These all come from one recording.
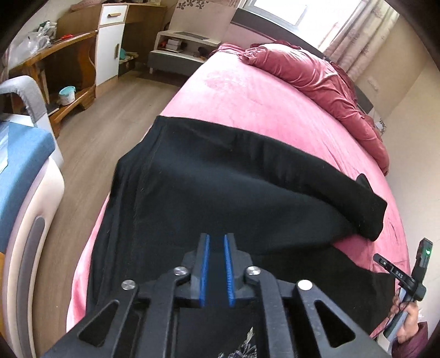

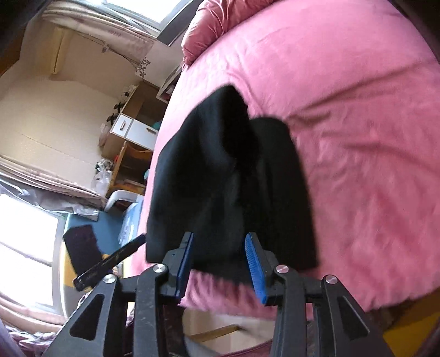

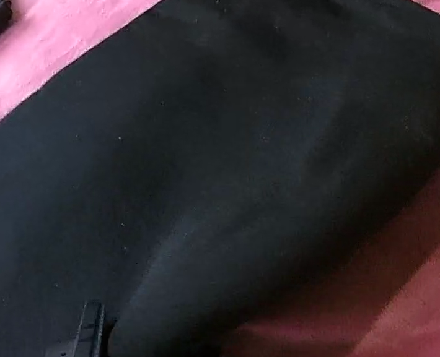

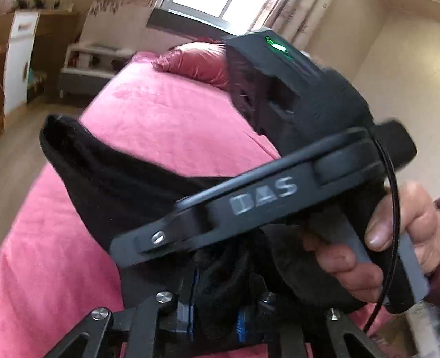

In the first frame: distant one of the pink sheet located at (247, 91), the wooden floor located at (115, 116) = wooden floor
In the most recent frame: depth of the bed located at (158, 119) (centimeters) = 52
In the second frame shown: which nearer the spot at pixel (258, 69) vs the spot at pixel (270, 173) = spot at pixel (270, 173)
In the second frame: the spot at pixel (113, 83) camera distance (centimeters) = 172
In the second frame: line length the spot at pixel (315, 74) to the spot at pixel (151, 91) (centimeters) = 231
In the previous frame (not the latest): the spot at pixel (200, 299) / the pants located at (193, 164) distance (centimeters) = 5
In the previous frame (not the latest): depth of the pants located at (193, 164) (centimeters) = 13
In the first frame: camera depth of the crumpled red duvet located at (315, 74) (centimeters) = 74
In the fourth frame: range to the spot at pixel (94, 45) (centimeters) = 129
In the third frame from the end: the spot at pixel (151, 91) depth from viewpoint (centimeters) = 188
